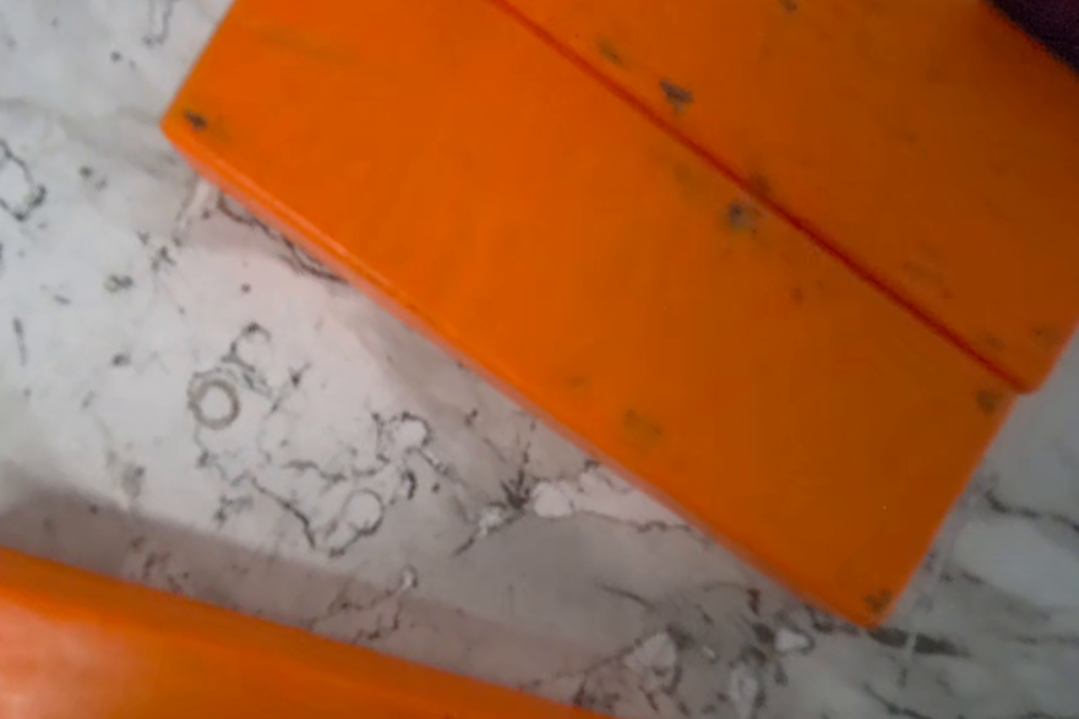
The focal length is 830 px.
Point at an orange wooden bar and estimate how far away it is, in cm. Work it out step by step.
Location: (391, 120)
Edge pixels: (235, 3), (946, 512)
Apparent size = √((946 - 235)² + (512 - 3)²) = 874 px
Real size ≈ 8.7 cm
Depth = focal length × real size / apparent size = 830 × 8.7 / 874 = 8.3 cm
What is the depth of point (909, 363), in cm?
8.6
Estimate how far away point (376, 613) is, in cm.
9.8
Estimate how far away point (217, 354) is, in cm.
9.6
